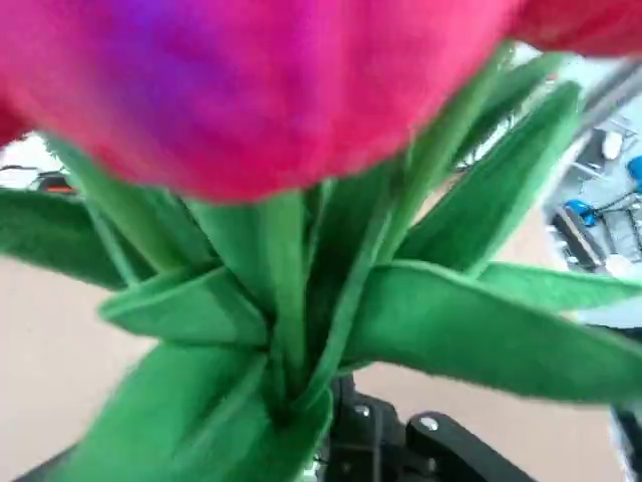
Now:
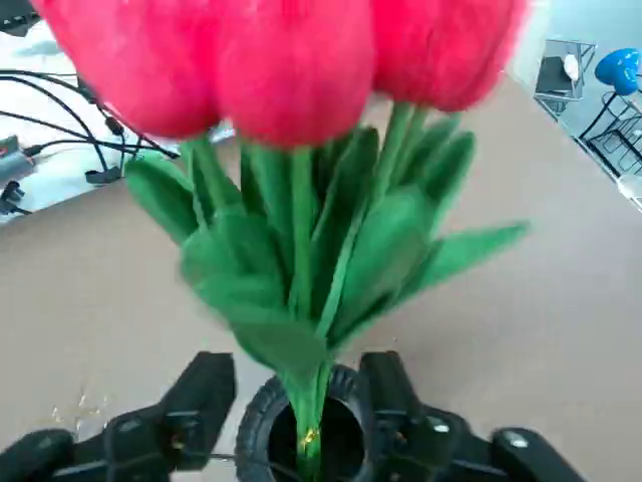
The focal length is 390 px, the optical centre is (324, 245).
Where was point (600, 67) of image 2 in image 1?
[631, 163]
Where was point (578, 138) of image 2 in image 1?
[594, 208]
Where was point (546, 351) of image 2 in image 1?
[483, 410]
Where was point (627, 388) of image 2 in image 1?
[523, 446]
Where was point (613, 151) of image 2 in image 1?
[619, 229]
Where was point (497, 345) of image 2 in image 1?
[454, 397]
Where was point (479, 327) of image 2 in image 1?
[447, 383]
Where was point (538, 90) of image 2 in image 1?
[577, 160]
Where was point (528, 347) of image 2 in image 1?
[473, 404]
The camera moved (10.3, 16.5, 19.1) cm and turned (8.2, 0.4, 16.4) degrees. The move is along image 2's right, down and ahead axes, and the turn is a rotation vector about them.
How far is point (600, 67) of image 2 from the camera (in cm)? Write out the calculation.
Match in image 1: (631, 163)
Lens distortion: small
Without the rotation = (631, 163) rotated by (-8.2, -0.4, -16.4) degrees = (590, 140)
Parallax in y = 140 - 67 = 73 px
Pixels from centre = 140 - 245 = -105 px
Depth = (focal length * move down - pixels from centre * move ahead) / parallax = (390 * 16.5 - (-105) * 19.1) / 73 = (6435 - (-2005.5)) / 73 = 8440.5 / 73 = 115.6 cm
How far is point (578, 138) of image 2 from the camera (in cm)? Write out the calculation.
Match in image 1: (594, 208)
Lens distortion: small
Without the rotation = (594, 208) rotated by (-8.2, -0.4, -16.4) degrees = (572, 190)
Parallax in y = 190 - 138 = 52 px
Pixels from centre = 190 - 245 = -55 px
Depth = (focal length * move down - pixels from centre * move ahead) / parallax = (390 * 16.5 - (-55) * 19.1) / 52 = (6435 - (-1050.5)) / 52 = 7485.5 / 52 = 144.0 cm
